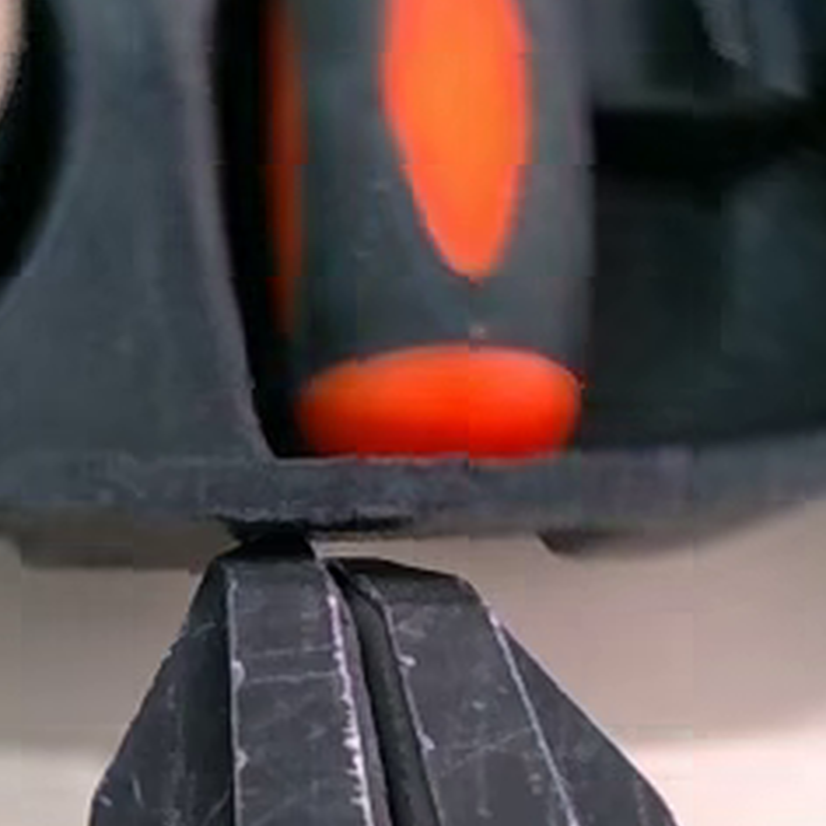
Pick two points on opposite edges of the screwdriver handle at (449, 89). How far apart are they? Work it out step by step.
Actual span ≈ 2.6 cm
Edge pixels: (271, 89), (586, 89)
Span in pixels = 586 - 271 = 315 px
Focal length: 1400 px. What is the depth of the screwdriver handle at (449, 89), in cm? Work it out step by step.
Depth = focal length · actual span / span in pixels = 1400 · 2.6 / 315 = 11.6 cm
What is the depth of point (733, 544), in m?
0.129
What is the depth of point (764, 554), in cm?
12.9
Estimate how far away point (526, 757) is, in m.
0.072
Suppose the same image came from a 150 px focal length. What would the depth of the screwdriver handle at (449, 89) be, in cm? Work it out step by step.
Depth = focal length · actual span / span in pixels = 150 · 2.6 / 315 = 1.2 cm
